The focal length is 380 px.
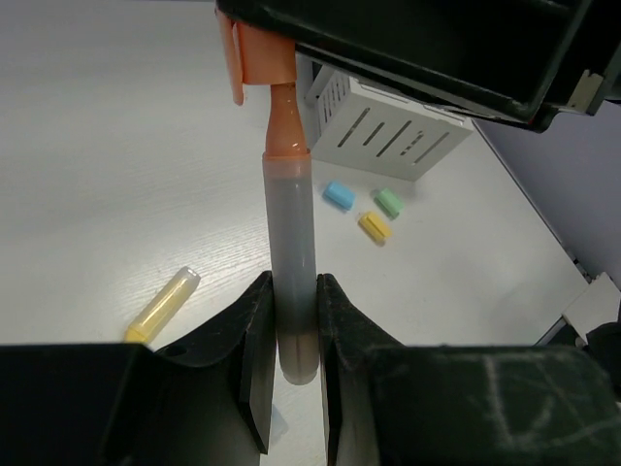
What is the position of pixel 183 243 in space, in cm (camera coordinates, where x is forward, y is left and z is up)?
(40.1, 13.7, -0.5)

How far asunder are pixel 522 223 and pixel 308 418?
0.73m

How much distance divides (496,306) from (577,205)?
1.052 feet

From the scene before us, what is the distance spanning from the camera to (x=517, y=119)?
90 mm

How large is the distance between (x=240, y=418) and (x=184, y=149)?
1.437 ft

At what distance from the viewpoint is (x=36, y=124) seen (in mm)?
390

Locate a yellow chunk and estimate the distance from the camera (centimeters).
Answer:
(375,225), 50.7 centimeters

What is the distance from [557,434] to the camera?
0.103ft

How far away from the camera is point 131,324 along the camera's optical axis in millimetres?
340

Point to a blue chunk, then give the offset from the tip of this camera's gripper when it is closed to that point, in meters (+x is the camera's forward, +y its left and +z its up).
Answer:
(339, 196), offset (0.356, -0.040, 0.072)

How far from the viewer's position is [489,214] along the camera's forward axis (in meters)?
0.65

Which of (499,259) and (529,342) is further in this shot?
(499,259)

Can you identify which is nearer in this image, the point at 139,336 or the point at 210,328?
the point at 210,328

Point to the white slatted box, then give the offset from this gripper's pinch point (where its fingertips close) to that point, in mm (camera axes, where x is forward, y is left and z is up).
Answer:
(389, 132), offset (343, -105, 154)

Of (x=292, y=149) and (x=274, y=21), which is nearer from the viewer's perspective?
(x=274, y=21)

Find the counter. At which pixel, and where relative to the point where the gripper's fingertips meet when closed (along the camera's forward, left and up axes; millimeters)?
[116,147], offset (267, 211, 117)

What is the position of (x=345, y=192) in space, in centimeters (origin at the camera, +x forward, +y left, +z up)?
(50.9, -4.4, 6.1)

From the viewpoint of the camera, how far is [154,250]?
0.39m

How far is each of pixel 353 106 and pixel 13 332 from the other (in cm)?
40.0

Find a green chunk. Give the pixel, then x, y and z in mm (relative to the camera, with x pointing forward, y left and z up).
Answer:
(389, 202), at (539, -108, 51)

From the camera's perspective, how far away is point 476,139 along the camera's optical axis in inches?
29.13

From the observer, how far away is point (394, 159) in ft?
1.79
